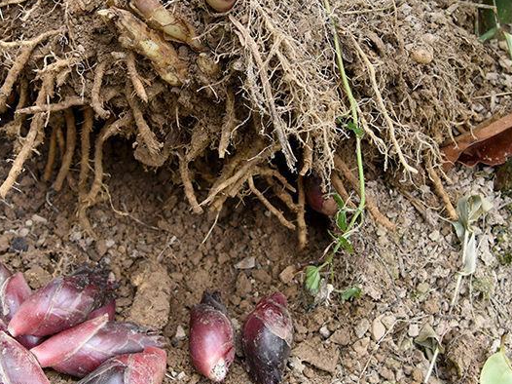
Distance from the pink bud at (93, 345) to the fallen leaf at (490, 140)? Use cm. Leave out the unit.

27.9

From where this photo was taken, how far away is the fallen leaf at (490, 140)? Use cm. Leave out the unit.

74.2

Looking at this photo, what's the depth of the pink bud at (93, 345)? Use cm. Leave out the unit.

68.0

What's the depth to the root clump? Use cm. Leave out the unit.

69.3

